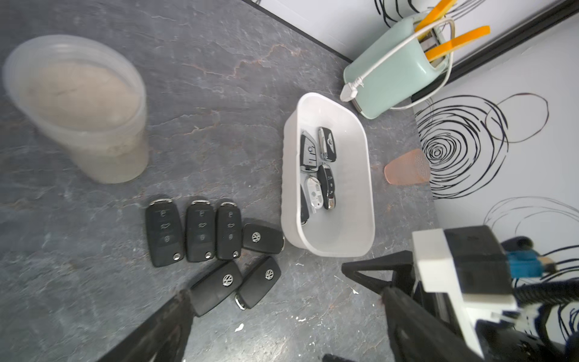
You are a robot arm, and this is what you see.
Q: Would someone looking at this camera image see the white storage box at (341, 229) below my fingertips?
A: no
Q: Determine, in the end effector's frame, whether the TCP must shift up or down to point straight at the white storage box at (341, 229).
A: down
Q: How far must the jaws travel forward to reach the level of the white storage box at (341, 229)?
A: about 24.6 cm
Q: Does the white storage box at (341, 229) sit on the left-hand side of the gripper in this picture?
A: no
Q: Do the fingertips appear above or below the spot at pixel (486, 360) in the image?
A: above
